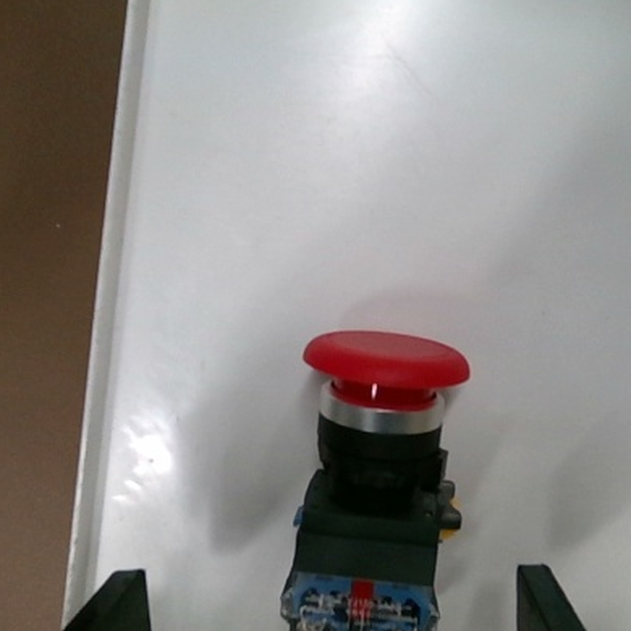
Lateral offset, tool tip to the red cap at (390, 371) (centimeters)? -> right by 1.4 cm
